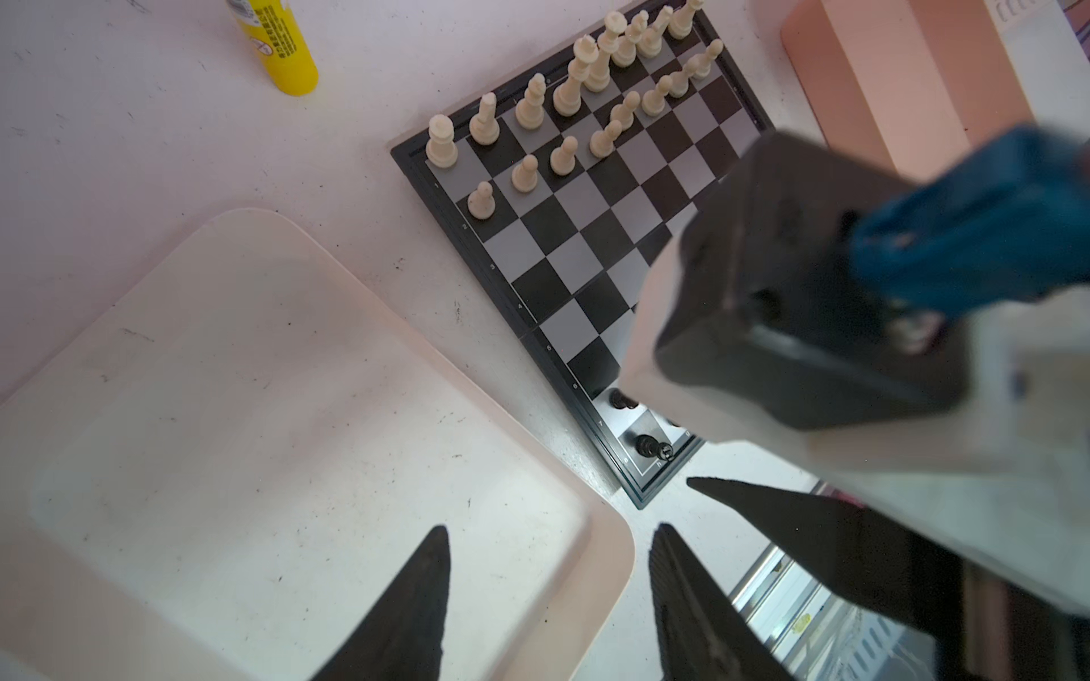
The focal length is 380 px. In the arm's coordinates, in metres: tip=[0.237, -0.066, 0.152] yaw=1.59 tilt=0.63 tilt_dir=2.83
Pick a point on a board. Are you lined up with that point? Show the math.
Board: at (569, 242)
Going straight down, the gripper lands at: (490, 454)
Gap right in the picture: about 0.046 m
Gap up in the picture: about 0.122 m
Picture right, in the arm's axes = (cos(yaw), sin(yaw)) = (cos(1.59), sin(1.59)) = (-0.019, 1.000)
Picture up, in the arm's axes = (-sin(yaw), cos(yaw)) = (-1.000, -0.019)
Move = gap right * picture right + gap up * picture up = 0.046 * (-0.019, 1.000) + 0.122 * (-1.000, -0.019) = (-0.123, 0.044) m
Target = tip + move = (0.237, -0.066) + (-0.123, 0.044) = (0.114, -0.022) m
Distance to move = sqrt((-0.123)^2 + 0.044^2) = 0.131 m
Lined up (within 0.02 m)? 0.131 >= 0.02, so no
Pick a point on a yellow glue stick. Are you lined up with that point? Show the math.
Yellow glue stick: at (285, 72)
Going straight down, the gripper lands at: (490, 454)
Gap right in the picture: about -0.116 m
Gap up in the picture: about 0.199 m
Picture right, in the arm's axes = (cos(yaw), sin(yaw)) = (cos(1.59), sin(1.59)) = (-0.019, 1.000)
Picture up, in the arm's axes = (-sin(yaw), cos(yaw)) = (-1.000, -0.019)
Move = gap right * picture right + gap up * picture up = -0.116 * (-0.019, 1.000) + 0.199 * (-1.000, -0.019) = (-0.197, -0.120) m
Target = tip + move = (0.237, -0.066) + (-0.197, -0.120) = (0.040, -0.186) m
Distance to move = sqrt((-0.197)^2 + (-0.120)^2) = 0.231 m
Lined up (within 0.02 m)? 0.231 >= 0.02, so no
